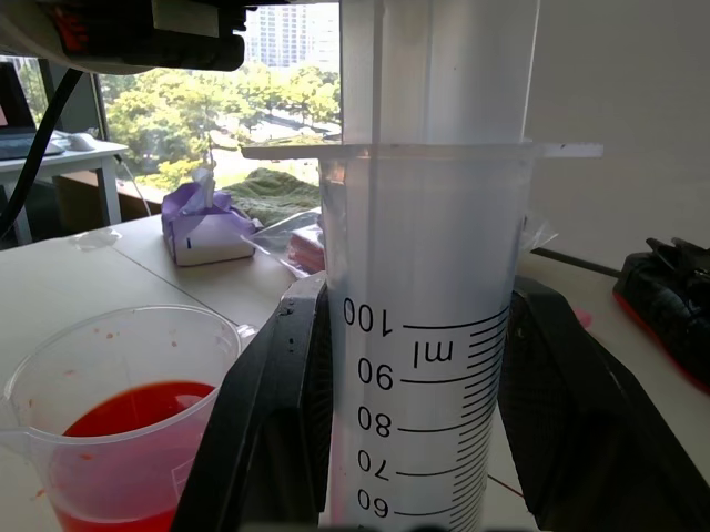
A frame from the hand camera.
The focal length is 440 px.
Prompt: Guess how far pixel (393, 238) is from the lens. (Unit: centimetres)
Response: 6.8 cm

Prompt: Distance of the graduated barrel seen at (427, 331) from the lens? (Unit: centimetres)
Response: 7.2 cm

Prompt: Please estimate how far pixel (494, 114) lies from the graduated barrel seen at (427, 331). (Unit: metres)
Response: 0.035 m

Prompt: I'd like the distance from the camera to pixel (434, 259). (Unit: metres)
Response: 0.068 m

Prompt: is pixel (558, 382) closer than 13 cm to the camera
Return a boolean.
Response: true

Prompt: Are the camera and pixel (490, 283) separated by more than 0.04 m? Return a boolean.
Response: true

